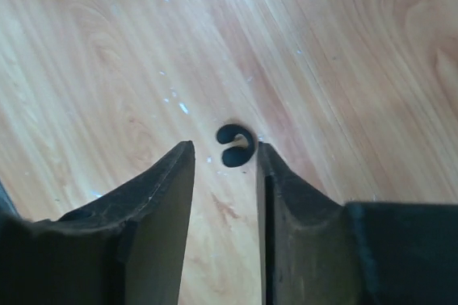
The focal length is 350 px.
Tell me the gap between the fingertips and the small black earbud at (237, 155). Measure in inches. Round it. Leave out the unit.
3
